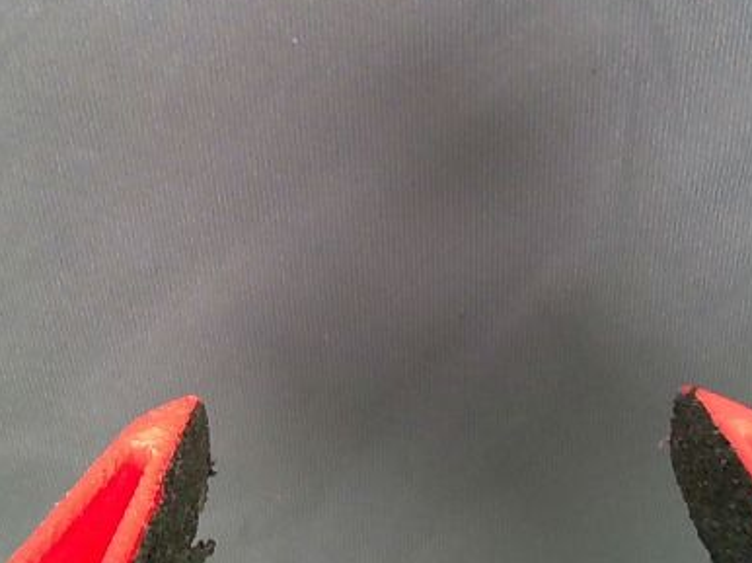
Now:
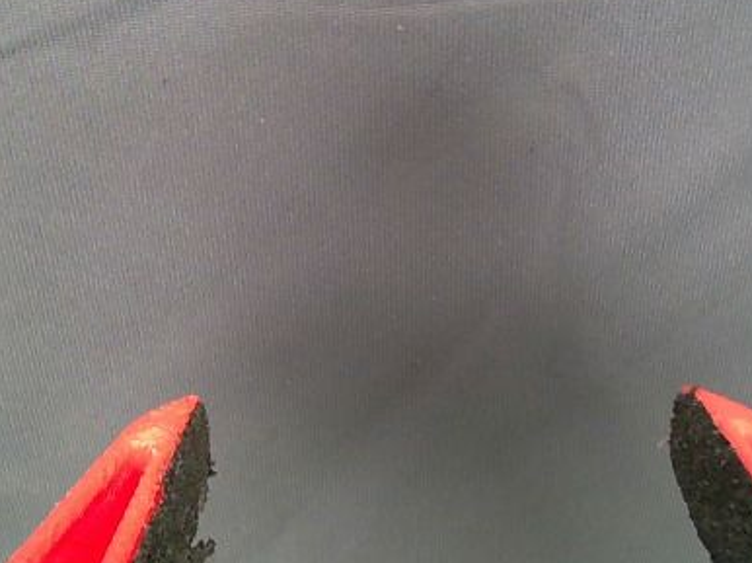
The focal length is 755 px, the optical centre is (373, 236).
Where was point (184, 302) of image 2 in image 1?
[212, 247]
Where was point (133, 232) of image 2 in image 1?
[156, 169]
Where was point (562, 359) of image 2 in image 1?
[626, 310]
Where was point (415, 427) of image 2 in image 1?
[464, 387]
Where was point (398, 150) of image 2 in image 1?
[445, 73]
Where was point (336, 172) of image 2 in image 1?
[376, 99]
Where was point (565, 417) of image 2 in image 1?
[630, 376]
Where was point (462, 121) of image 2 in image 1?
[517, 39]
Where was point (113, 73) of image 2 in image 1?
out of view
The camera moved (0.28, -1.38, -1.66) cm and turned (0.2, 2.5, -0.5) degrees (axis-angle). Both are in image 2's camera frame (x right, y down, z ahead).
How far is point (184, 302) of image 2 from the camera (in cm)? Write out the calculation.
Same point in image 1: (212, 247)
Lens distortion: small
Without the rotation = (212, 247) rotated by (-0.2, -2.5, 0.5) degrees = (177, 248)
Disparity in y = 248 - 302 = -54 px
Pixels from centre = 248 - 236 = 12 px
Depth = (focal length × move down - pixels from centre × move ahead) / disparity = (755 × (-1.38) - 12 × (-1.66)) / (-54) = (-1041.9 - (-19.92)) / (-54) = -1021.98 / (-54) = 18.9 cm
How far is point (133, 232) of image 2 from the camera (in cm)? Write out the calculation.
Same point in image 1: (156, 169)
Lens distortion: small
Without the rotation = (156, 169) rotated by (-0.2, -2.5, 0.5) degrees = (121, 169)
Disparity in y = 169 - 232 = -63 px
Pixels from centre = 169 - 236 = -67 px
Depth = (focal length × move down - pixels from centre × move ahead) / disparity = (755 × (-1.38) - (-67) × (-1.66)) / (-63) = (-1041.9 - 111.22) / (-63) = -1153.12 / (-63) = 18.3 cm
